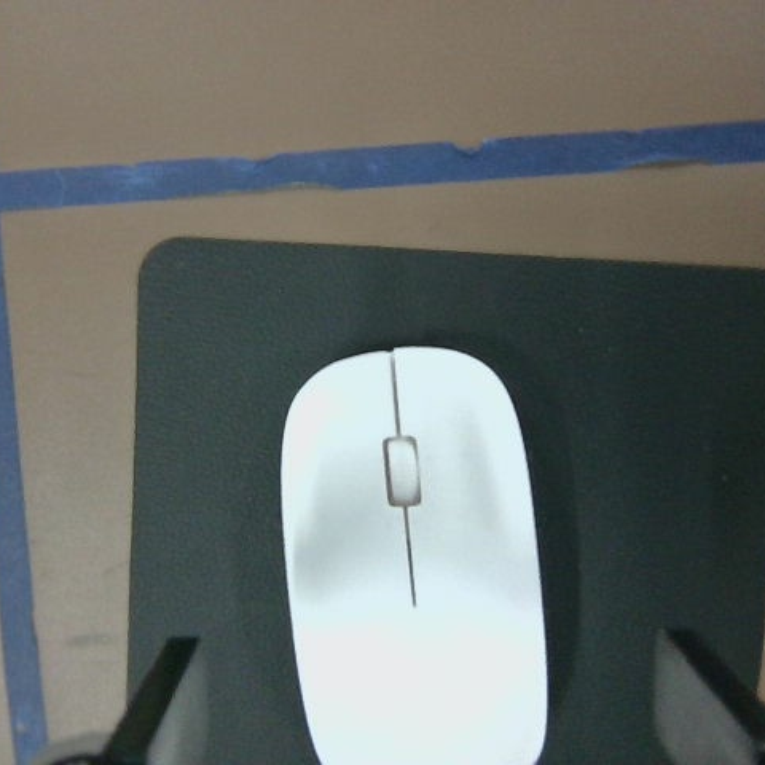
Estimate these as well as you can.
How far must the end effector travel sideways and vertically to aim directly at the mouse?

left by 0.1 inches, then up by 1.1 inches

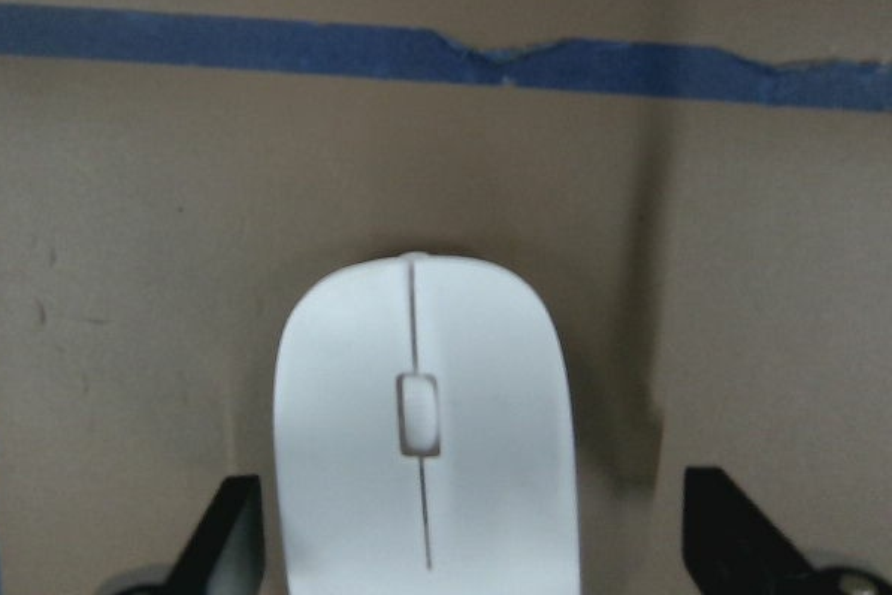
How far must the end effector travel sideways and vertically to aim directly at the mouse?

left by 0.4 inches, then up by 0.7 inches

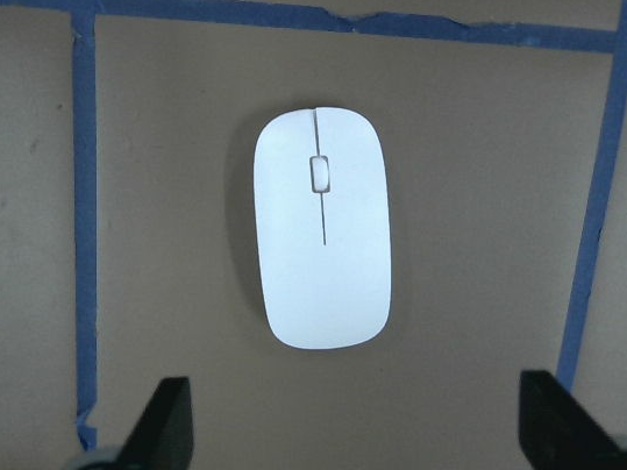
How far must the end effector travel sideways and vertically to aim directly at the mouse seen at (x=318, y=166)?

left by 0.4 inches, then up by 2.5 inches

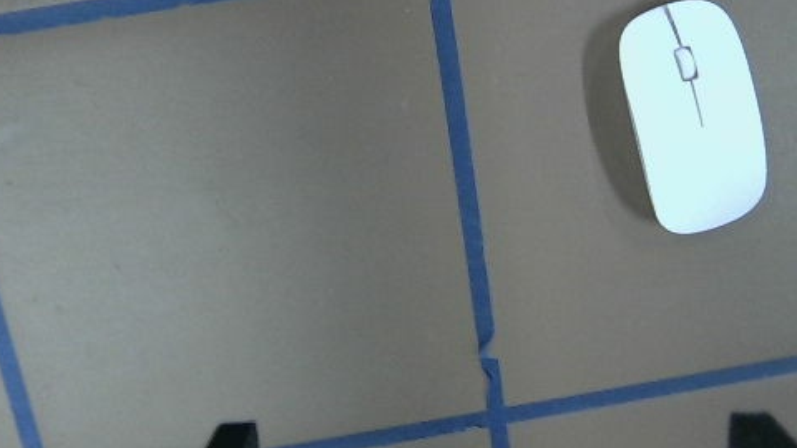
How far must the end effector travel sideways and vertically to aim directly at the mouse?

right by 4.1 inches, then up by 3.2 inches

